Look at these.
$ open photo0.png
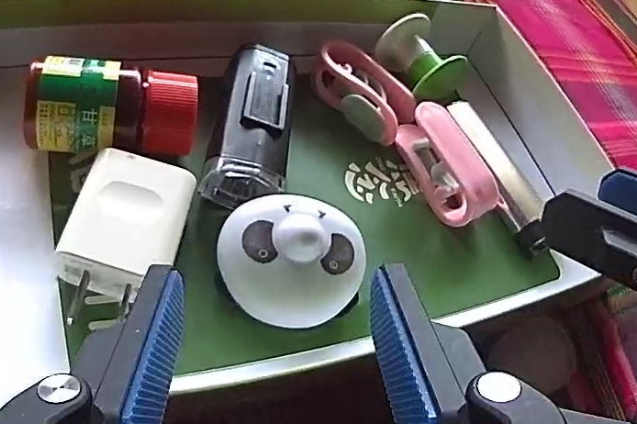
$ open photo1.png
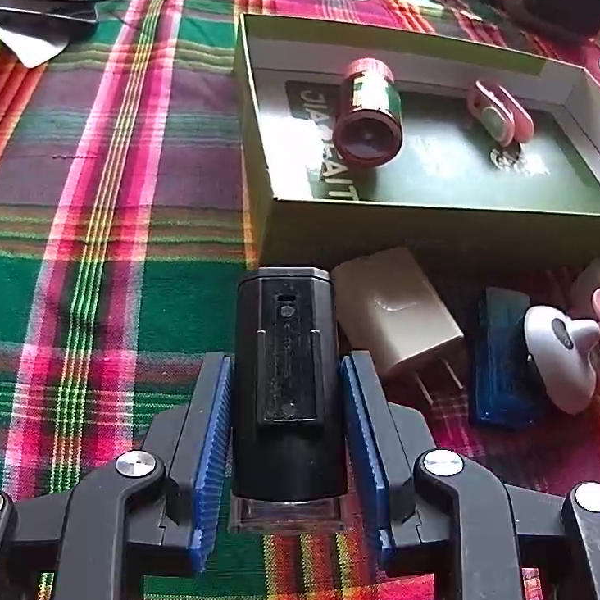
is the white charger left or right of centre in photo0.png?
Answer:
left
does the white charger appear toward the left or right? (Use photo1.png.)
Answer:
right
